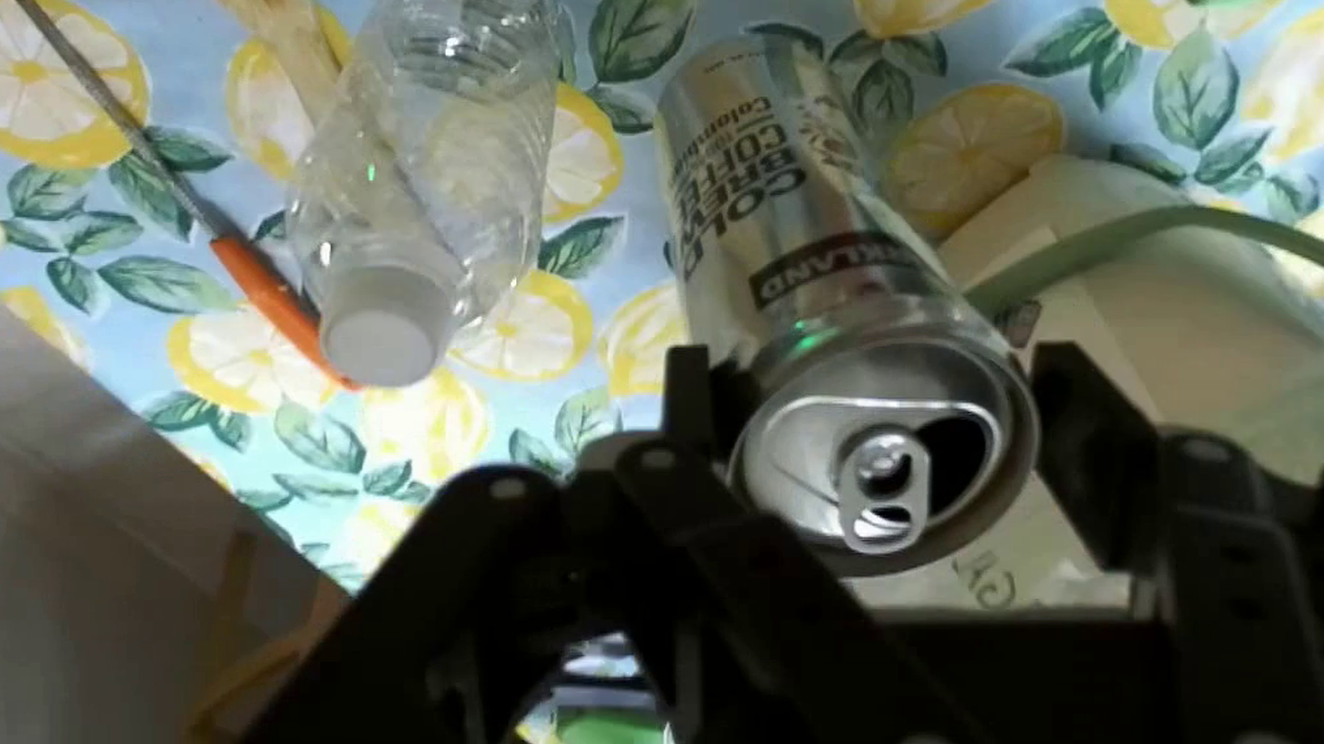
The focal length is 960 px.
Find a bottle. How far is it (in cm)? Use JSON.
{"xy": [420, 168], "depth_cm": 23.2}
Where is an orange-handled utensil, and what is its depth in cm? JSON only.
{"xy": [269, 296], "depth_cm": 42.7}
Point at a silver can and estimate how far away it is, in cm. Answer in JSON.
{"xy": [885, 449], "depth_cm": 15.7}
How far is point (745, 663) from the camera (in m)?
0.085
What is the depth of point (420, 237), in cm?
22.0
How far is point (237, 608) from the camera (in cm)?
169.2
